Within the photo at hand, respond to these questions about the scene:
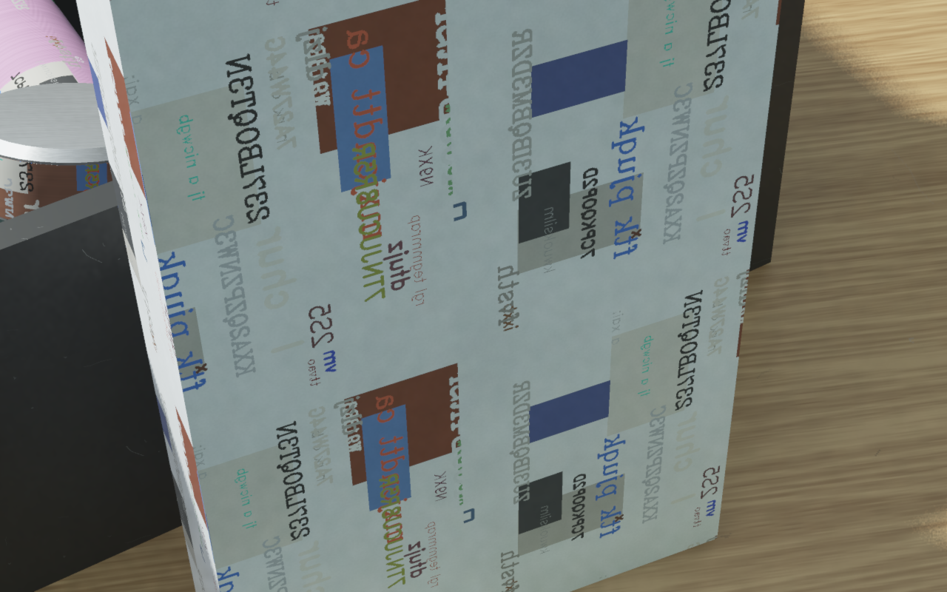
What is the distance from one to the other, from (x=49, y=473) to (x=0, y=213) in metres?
0.106

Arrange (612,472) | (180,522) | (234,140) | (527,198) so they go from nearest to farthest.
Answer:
(234,140) → (527,198) → (612,472) → (180,522)

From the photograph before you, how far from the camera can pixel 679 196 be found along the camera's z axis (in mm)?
591

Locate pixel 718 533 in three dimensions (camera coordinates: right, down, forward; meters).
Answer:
(0.096, 0.093, 0.735)

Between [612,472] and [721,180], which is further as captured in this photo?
[612,472]

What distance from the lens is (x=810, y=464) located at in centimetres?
75.9

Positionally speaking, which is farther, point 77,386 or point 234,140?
point 77,386

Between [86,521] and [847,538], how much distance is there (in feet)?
0.962

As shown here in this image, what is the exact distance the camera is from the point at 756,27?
21.87 inches

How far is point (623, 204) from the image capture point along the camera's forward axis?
1.914ft

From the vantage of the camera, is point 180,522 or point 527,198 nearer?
point 527,198

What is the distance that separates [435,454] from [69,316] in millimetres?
134

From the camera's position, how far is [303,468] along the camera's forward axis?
605 mm

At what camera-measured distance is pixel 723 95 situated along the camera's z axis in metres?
0.569

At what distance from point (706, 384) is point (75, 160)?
0.250m

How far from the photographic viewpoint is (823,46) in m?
0.955

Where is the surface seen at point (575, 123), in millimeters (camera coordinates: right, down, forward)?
(30, -51, 552)

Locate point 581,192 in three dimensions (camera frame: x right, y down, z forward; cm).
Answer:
(3.3, -3.2, 57.2)

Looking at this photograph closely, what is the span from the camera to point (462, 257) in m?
0.570

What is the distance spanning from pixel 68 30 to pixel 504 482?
352 mm

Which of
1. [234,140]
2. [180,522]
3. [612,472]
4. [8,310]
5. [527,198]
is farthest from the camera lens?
[180,522]

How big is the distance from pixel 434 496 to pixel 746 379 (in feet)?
0.658

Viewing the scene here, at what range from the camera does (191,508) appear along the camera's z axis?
63.7 centimetres
